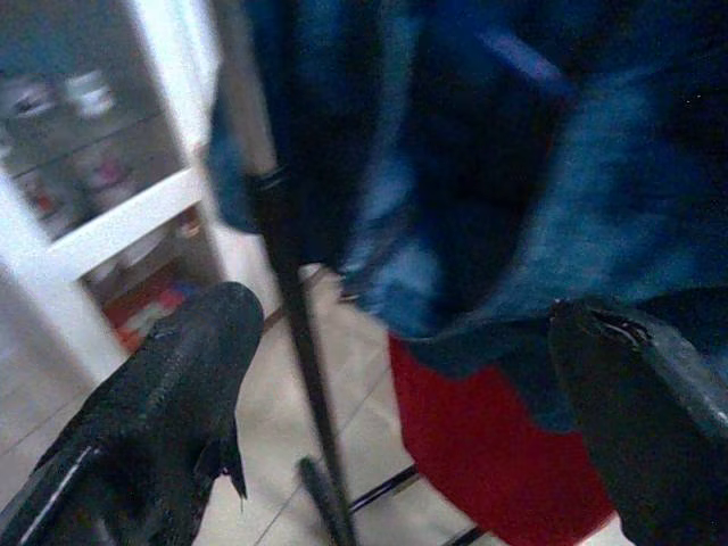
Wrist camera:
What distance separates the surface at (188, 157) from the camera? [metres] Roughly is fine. ~0.73 m.
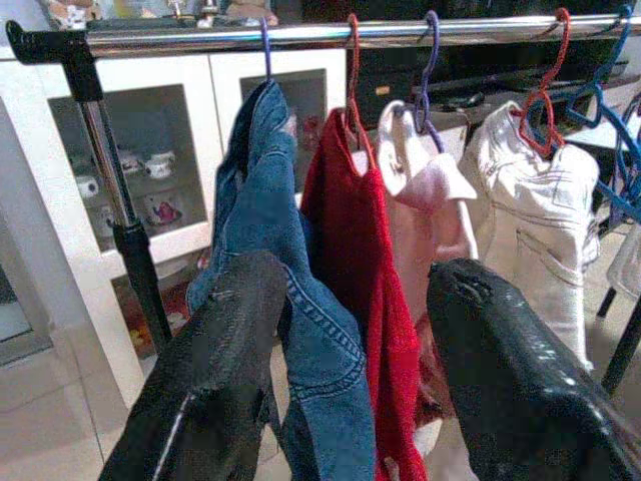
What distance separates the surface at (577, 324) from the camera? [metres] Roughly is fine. ~0.39 m.
